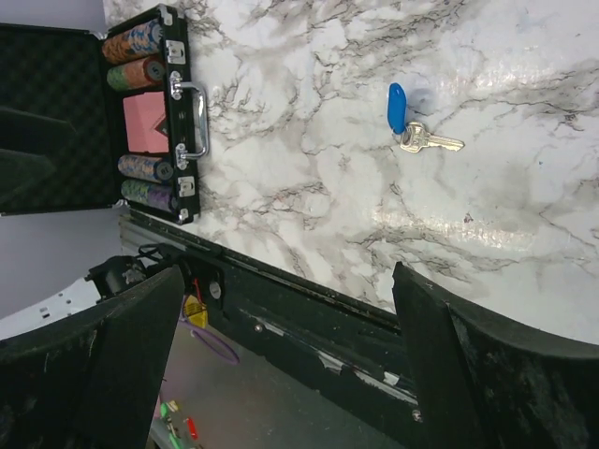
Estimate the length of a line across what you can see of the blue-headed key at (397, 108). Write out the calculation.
Real span ≈ 4.2 cm
Edges: (397, 83), (397, 134)
Apparent span = 134 - 83 = 51 px
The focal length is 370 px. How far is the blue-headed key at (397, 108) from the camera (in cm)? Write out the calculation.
Distance from the camera = focal length * real span / apparent span = 370 * 4.2 / 51 = 30.5 cm
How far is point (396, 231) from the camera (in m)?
0.343
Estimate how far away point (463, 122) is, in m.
0.283
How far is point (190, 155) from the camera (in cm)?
52.0
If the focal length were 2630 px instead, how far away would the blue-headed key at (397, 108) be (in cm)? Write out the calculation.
Distance from the camera = focal length * real span / apparent span = 2630 * 4.2 / 51 = 216.6 cm
